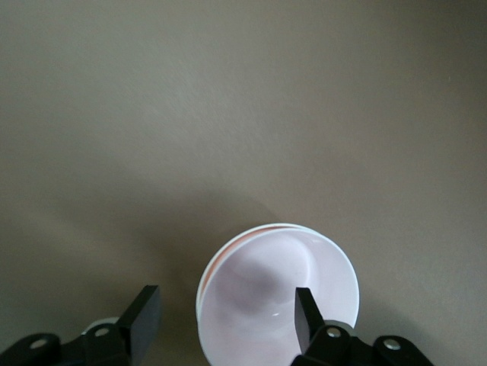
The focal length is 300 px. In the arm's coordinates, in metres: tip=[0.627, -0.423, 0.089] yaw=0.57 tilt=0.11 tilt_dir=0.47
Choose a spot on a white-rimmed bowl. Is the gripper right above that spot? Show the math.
White-rimmed bowl: pixel (205, 284)
Spot straight below the gripper: (223, 265)
Offset right in the image ~ -0.014 m
Offset up in the image ~ -0.015 m
Image right, in the arm's axes = (cos(yaw), sin(yaw)) = (cos(0.57), sin(0.57)) = (0.842, 0.540)
Image up, in the arm's axes = (-sin(yaw), cos(yaw)) = (-0.540, 0.842)
Move = offset right * image right + offset up * image up = -0.014 * (0.842, 0.540) + (-0.015) * (-0.540, 0.842) = (-0.004, -0.020) m
Target = tip + move = (0.627, -0.423) + (-0.004, -0.020) = (0.623, -0.443) m
Length of the move = sqrt((-0.004)**2 + (-0.020)**2) = 0.02040 m
Lined up (within 0.02 m)? 0.02040 >= 0.02, so no
